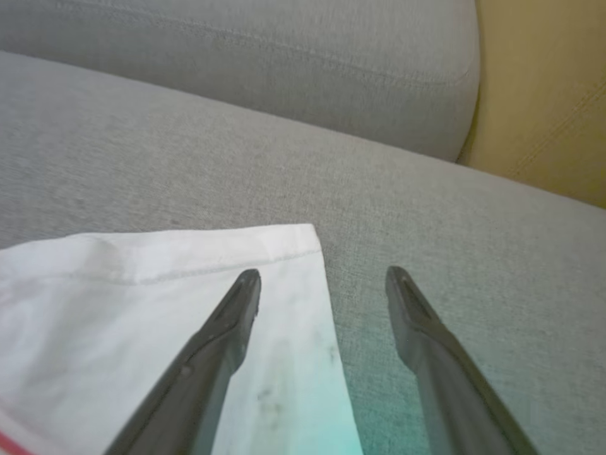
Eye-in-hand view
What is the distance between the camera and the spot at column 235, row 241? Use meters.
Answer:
Approximately 0.133 m
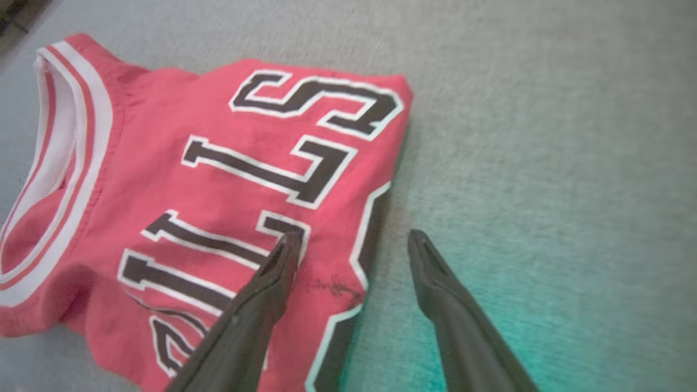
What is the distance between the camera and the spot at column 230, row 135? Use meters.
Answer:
Approximately 0.108 m
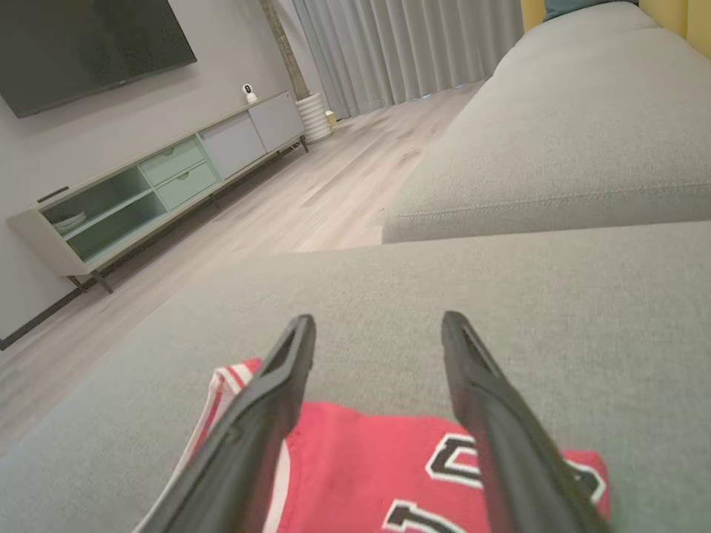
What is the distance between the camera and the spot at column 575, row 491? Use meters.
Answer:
Approximately 0.053 m
